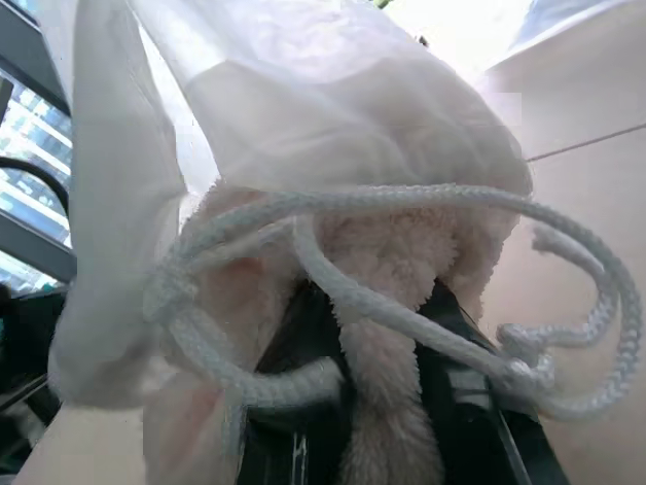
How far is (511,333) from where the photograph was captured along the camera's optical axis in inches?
2.90

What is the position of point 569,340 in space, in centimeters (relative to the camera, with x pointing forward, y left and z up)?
(7.5, -4.6, -1.8)

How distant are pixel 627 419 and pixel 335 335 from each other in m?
0.10

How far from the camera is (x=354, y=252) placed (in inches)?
2.63

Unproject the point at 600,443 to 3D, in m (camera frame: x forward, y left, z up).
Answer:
(0.111, -0.076, -0.055)

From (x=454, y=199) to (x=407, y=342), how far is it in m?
0.03

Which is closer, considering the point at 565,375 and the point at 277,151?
the point at 277,151

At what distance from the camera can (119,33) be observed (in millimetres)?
117

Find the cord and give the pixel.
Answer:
[406, 312]

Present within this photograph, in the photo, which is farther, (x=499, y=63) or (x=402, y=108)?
(x=499, y=63)

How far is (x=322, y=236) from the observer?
2.66 inches

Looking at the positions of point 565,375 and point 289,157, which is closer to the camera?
point 289,157

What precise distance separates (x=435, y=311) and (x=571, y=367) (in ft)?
0.29

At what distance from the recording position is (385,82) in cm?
8.0

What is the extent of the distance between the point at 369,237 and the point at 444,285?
1.6 centimetres

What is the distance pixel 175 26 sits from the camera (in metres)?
0.11

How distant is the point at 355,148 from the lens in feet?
0.23

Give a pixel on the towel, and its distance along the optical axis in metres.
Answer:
(391, 261), 0.067 metres

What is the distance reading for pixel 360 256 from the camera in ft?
0.22
